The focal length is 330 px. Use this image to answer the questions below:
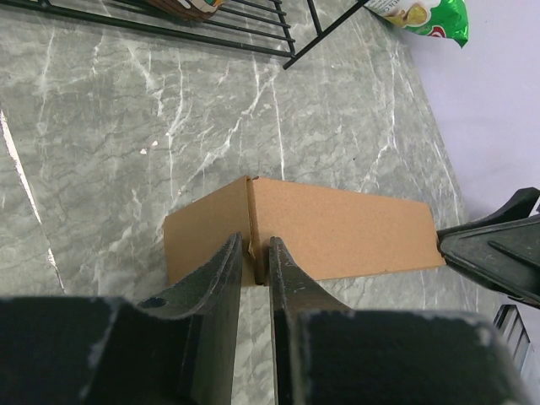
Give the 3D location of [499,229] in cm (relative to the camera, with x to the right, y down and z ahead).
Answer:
(17.1, 1.8, 24.3)

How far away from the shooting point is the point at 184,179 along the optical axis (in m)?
0.234

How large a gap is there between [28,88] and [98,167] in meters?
0.056

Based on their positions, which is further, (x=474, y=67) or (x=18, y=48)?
(x=474, y=67)

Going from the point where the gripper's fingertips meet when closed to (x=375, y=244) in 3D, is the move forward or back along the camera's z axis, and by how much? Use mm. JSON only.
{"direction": "forward", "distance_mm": 53}

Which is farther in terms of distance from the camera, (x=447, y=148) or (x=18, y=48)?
(x=447, y=148)

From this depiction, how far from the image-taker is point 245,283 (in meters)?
0.144

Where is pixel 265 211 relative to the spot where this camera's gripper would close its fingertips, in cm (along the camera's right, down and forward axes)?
(0.4, -1.5, 0.3)

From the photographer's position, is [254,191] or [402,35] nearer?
[254,191]

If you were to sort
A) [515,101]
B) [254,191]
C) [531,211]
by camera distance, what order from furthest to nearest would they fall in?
[515,101] → [531,211] → [254,191]

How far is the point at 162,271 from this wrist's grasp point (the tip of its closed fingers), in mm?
90

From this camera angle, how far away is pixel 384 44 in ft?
1.673

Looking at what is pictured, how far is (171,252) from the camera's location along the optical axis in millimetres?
205

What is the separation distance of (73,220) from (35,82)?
8.3 cm

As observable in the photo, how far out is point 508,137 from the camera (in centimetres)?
53.5

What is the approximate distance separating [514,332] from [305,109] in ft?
1.827

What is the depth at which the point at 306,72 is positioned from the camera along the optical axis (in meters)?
0.359

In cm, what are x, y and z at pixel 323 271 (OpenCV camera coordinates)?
(2.8, 3.4, 16.6)

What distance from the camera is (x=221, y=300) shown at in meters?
0.082

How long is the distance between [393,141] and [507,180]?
25.7 cm

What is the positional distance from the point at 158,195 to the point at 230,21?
0.185 metres

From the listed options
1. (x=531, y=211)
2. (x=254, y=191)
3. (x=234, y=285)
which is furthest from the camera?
(x=531, y=211)

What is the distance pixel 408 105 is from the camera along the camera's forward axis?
20.22 inches

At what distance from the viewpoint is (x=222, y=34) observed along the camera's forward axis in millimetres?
291

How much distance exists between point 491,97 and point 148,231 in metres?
0.583

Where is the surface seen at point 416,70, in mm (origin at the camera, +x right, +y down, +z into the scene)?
(257, -234, 571)

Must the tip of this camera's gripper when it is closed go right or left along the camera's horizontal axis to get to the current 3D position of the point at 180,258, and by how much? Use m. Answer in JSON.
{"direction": "left", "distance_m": 0.047}
